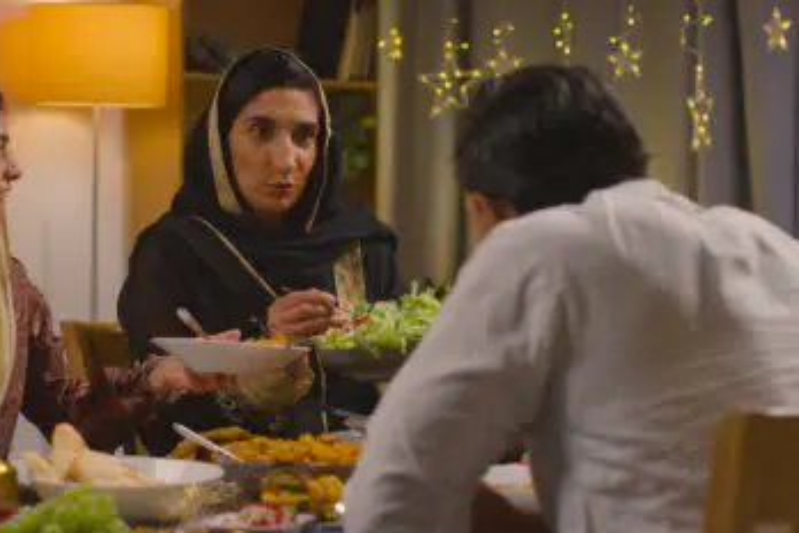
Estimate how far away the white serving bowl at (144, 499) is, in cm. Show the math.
Edges: (33, 480), (218, 480)
Physical span ≈ 20.5 cm
Span in the image = 218 − 33 = 185 px
Focal length ≈ 1920 px
Depth = focal length × physical span / span in the image = 1920 × 20.5 / 185 = 212.8 cm
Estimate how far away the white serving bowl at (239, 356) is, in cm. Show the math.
Edges: (152, 342), (305, 351)
Physical span ≈ 20.2 cm
Span in the image = √((305 − 152)² + (351 − 342)²) = 153 px
Depth = focal length × physical span / span in the image = 1920 × 20.2 / 153 = 253.5 cm
